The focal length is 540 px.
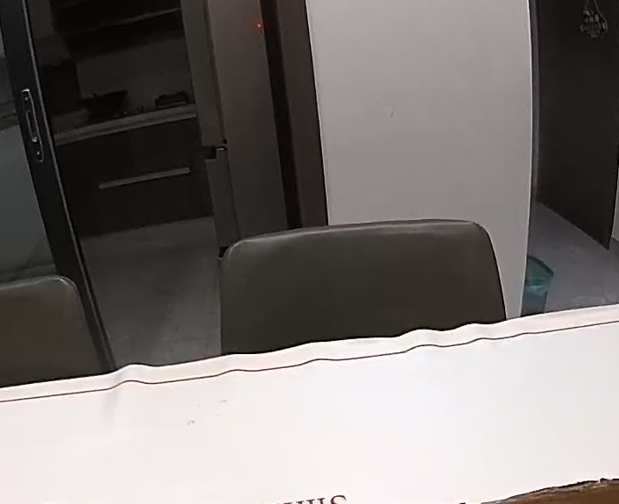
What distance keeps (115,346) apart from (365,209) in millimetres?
1246

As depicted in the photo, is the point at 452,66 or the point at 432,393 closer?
the point at 432,393

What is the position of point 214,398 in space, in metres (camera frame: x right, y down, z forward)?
(-0.104, 0.159, 0.567)

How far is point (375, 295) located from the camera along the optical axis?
0.690 meters

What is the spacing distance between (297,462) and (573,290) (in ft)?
7.308

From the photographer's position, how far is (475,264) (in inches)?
27.47

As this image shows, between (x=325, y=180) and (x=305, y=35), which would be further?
(x=325, y=180)

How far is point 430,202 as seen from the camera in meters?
1.461

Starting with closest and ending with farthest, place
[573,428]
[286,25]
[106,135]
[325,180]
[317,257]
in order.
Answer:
[573,428] < [317,257] < [286,25] < [325,180] < [106,135]

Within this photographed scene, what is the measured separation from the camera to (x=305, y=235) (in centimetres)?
70.6

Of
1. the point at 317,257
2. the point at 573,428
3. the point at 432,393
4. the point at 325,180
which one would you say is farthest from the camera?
the point at 325,180

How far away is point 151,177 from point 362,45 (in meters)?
2.290

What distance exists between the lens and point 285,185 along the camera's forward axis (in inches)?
60.38

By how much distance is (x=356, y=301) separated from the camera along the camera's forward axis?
0.689 metres

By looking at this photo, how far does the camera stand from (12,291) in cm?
64.6

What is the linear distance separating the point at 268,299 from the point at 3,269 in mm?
1261

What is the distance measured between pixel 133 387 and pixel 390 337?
318 millimetres

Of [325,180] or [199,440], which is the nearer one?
[199,440]

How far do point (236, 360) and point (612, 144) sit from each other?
9.060ft

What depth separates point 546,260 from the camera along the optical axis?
2.639 metres

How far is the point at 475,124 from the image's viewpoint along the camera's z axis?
139.1 centimetres

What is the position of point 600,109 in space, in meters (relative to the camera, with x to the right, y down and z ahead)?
(1.641, -0.889, 2.697)

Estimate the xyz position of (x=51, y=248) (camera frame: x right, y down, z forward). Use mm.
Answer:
(-762, -36, 1479)
